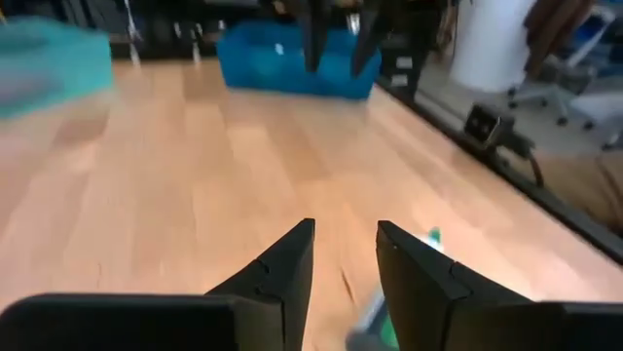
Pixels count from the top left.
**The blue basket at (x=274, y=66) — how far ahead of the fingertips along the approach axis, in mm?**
417

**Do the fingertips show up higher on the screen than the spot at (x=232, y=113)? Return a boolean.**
False

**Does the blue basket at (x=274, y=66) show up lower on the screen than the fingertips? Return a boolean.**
False

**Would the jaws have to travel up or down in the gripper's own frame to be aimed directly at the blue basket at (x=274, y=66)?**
up

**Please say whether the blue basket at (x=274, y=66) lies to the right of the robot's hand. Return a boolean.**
False

